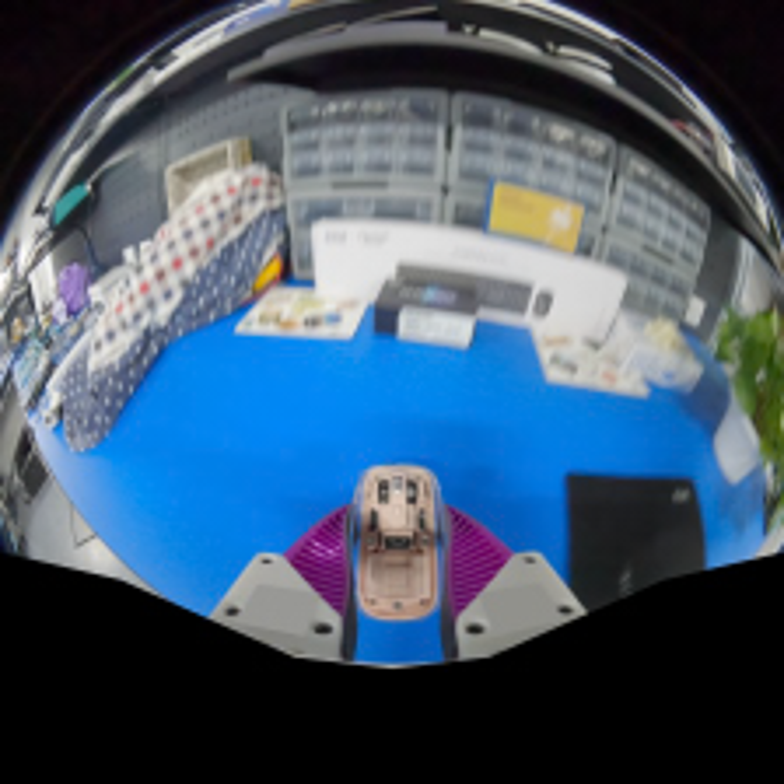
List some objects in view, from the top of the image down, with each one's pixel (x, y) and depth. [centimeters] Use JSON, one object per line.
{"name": "yellow card", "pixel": [554, 222], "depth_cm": 35.3}
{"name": "checkered fabric", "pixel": [204, 260], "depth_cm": 42.7}
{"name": "small black box", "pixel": [404, 292], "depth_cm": 44.2}

